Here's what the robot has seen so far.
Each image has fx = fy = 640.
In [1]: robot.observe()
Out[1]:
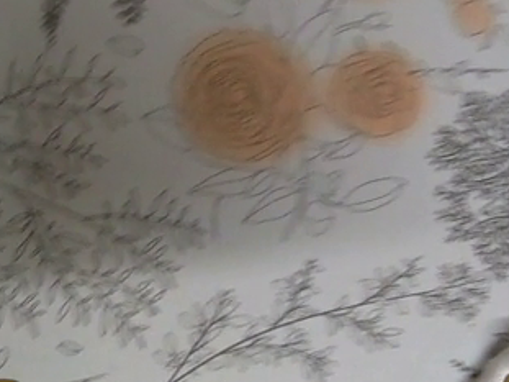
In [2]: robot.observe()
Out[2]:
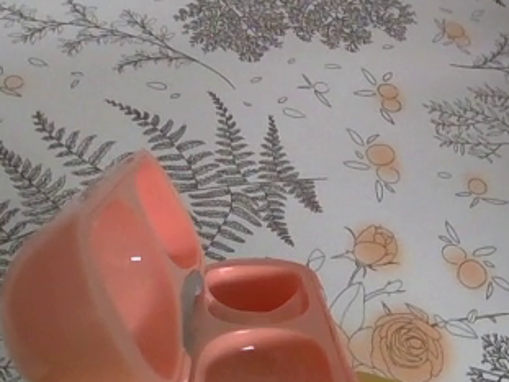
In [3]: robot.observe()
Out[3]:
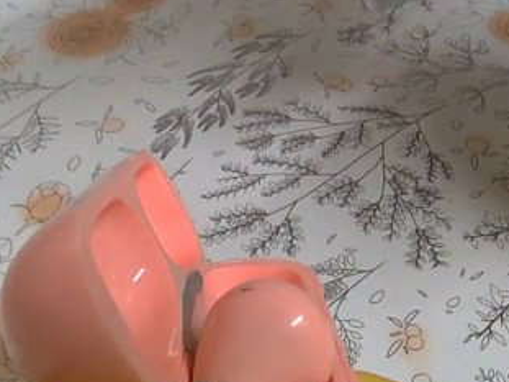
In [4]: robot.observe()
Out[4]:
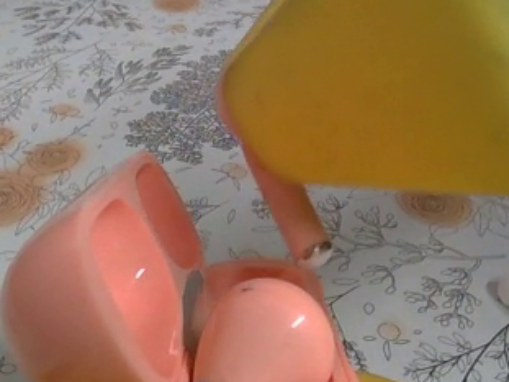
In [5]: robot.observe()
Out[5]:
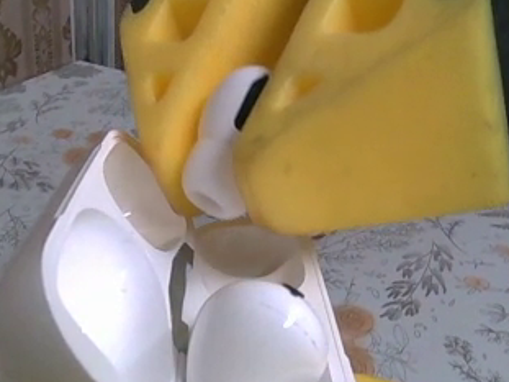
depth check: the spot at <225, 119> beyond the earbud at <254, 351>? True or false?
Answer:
true
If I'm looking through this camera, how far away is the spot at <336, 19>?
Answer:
about 8.9 cm
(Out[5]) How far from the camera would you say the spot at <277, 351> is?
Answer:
about 6.4 cm
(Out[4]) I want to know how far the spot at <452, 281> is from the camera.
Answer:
about 28.6 cm
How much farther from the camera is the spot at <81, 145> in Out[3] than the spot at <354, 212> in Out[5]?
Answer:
16.9 cm
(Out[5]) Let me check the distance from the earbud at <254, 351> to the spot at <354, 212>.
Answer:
about 3.2 cm
